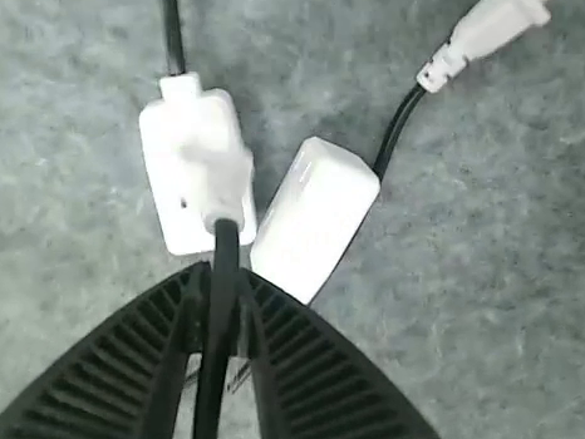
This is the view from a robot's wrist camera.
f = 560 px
From where the picture was taken, the smooth white plastic block seen at [195, 179] is about 17.8 centimetres away.
From where the picture was taken, the spot at [275, 299] is about 11.9 centimetres away.
From where the picture was taken, the spot at [486, 146] is about 19.7 centimetres away.
From where the picture was taken, the spot at [107, 295] is about 21.3 centimetres away.
From where the picture was taken, the loose two-prong plug seen at [502, 14] is about 16.8 centimetres away.
From where the picture was taken, the spot at [155, 88] is about 19.2 centimetres away.
